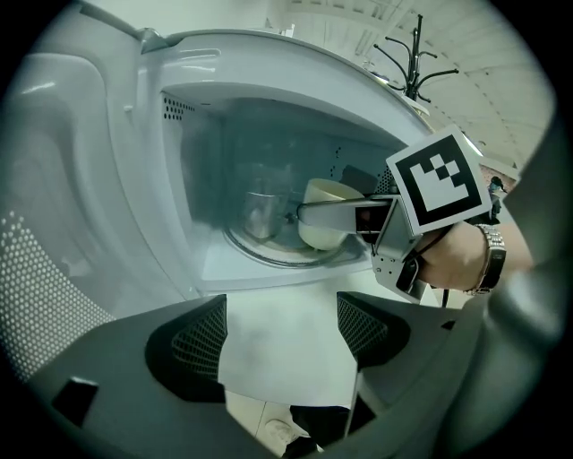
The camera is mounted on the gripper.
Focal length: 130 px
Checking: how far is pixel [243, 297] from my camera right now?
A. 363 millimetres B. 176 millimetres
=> B
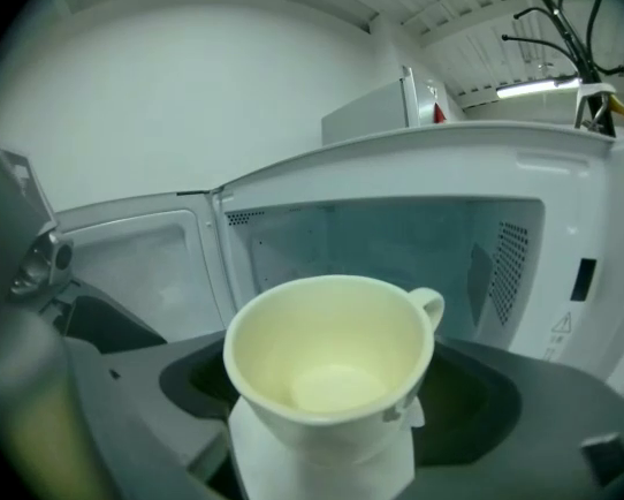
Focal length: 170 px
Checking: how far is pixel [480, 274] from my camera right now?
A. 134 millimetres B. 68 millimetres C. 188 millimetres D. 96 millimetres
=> A
